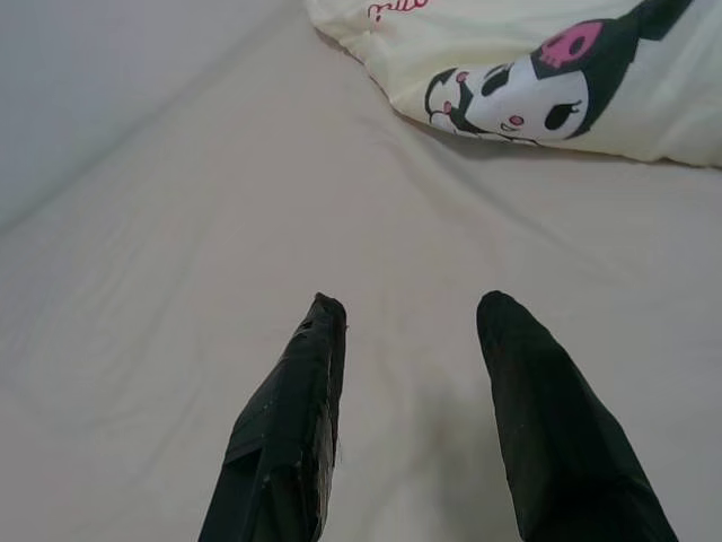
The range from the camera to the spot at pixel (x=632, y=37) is 28 centimeters.
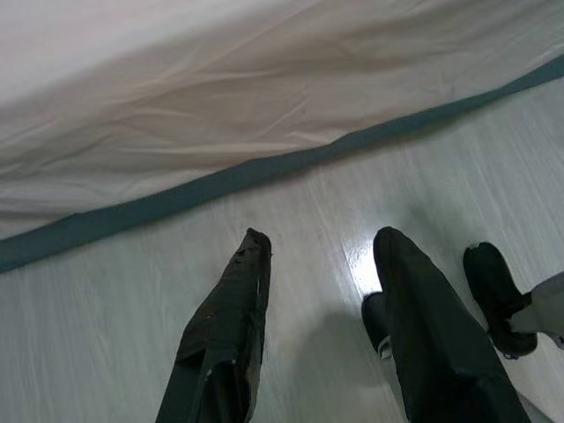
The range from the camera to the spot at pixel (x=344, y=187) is 68 centimeters.
